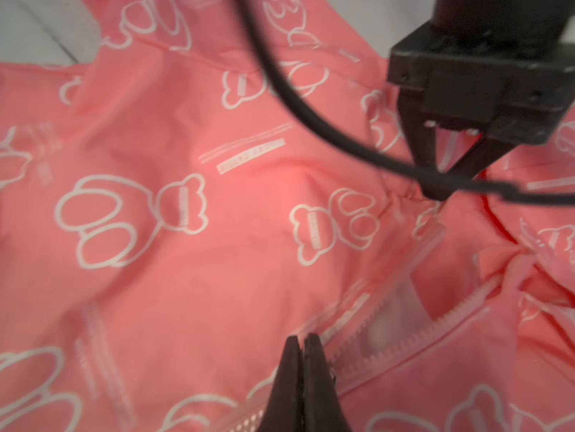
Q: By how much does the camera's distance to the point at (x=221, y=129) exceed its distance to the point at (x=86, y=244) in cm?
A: About 3.3 cm.
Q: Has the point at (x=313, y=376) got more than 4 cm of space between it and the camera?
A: Yes.
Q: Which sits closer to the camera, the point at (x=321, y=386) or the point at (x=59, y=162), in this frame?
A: The point at (x=321, y=386).
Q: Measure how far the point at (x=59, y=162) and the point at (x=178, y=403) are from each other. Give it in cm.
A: About 10.8 cm.
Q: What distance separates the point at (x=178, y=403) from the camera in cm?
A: About 10.3 cm.
